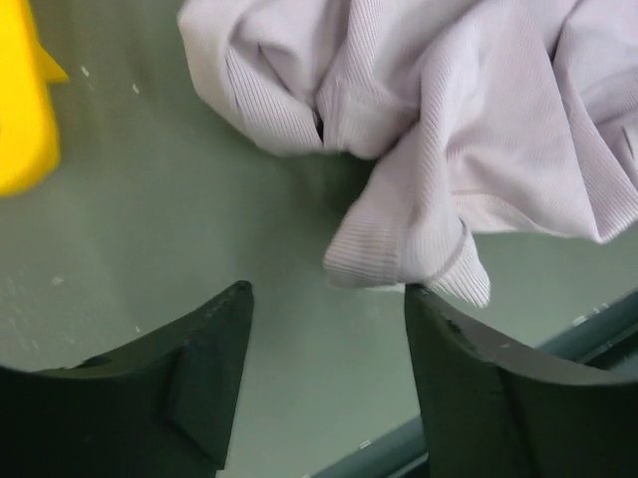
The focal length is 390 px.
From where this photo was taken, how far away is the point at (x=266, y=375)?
Estimated at 19.8 cm.
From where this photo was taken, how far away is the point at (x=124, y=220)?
Estimated at 17.7 cm.
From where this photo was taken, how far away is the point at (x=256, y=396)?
Estimated at 19.7 cm.
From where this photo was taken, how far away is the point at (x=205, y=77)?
Estimated at 13.6 cm.
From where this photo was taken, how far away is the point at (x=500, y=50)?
Estimated at 16.7 cm.
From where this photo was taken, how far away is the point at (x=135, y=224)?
Estimated at 17.8 cm.
